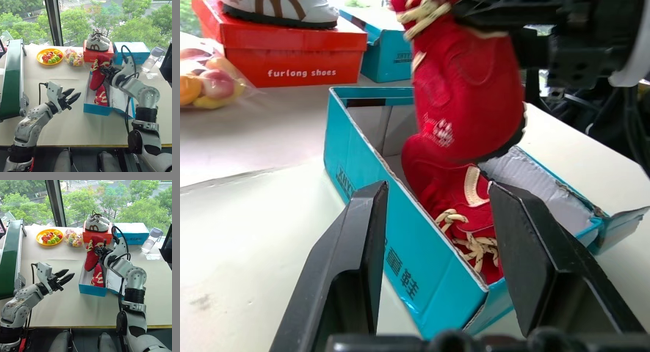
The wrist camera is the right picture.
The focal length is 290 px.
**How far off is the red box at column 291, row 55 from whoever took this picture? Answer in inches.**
16.2

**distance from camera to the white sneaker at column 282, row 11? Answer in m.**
0.387

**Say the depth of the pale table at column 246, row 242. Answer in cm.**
21.9

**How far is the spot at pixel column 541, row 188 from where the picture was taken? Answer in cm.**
26.7

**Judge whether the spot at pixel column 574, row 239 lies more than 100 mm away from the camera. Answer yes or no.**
No

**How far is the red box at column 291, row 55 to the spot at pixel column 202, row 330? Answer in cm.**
36.4

